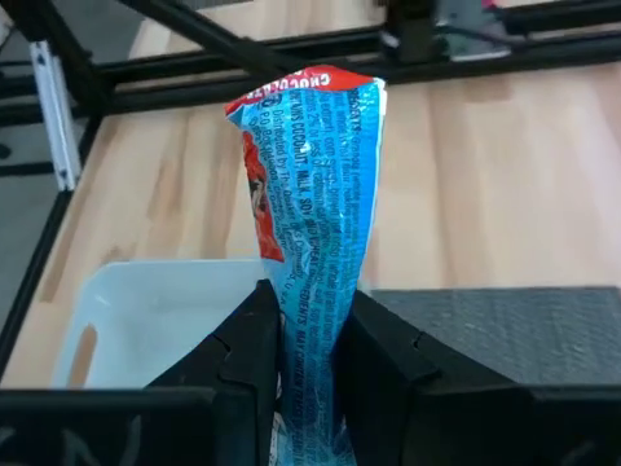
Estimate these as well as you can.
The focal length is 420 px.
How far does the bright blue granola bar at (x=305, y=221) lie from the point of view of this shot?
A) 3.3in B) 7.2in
A)
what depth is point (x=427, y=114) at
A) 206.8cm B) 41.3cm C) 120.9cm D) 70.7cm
B)
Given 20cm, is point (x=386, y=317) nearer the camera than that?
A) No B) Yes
B)
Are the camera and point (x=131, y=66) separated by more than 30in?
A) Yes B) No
B)
